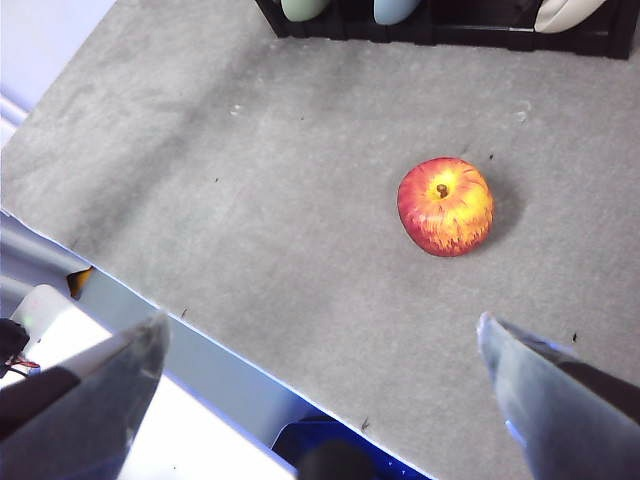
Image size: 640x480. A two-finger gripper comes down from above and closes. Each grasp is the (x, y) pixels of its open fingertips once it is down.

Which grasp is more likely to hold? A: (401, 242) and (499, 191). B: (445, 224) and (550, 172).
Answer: A

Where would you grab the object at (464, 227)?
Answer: [[393, 230], [504, 191]]

